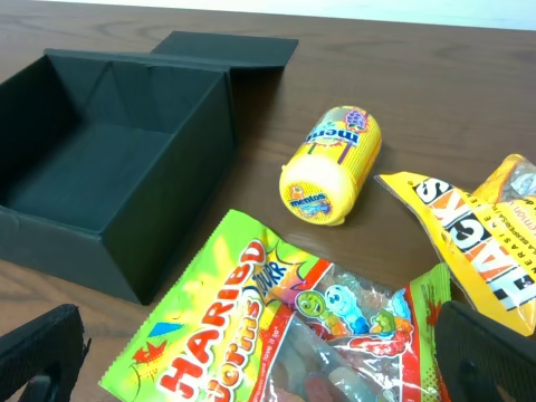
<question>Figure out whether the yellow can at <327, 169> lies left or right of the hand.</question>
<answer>right</answer>
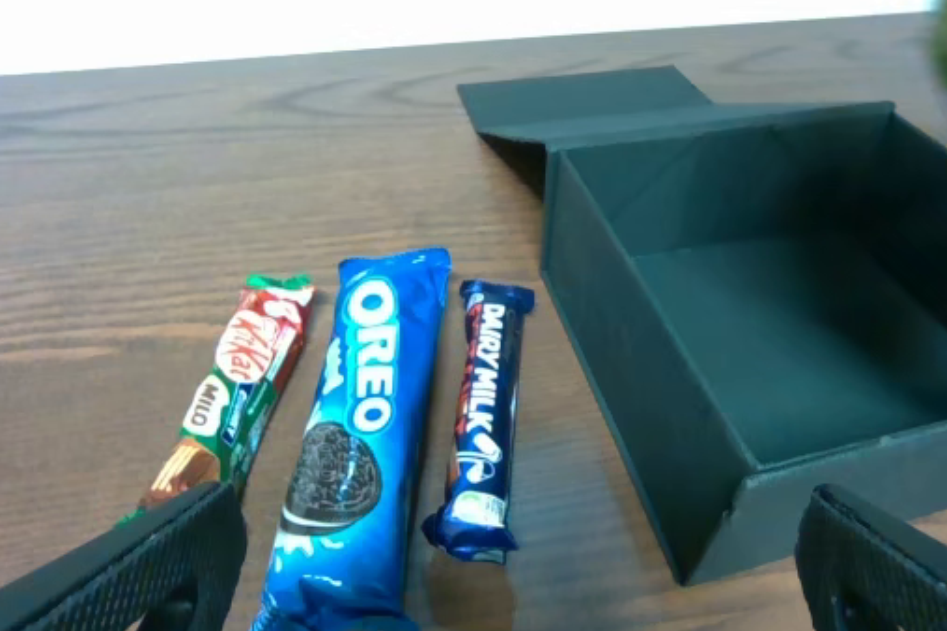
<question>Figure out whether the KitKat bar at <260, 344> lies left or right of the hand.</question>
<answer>left</answer>
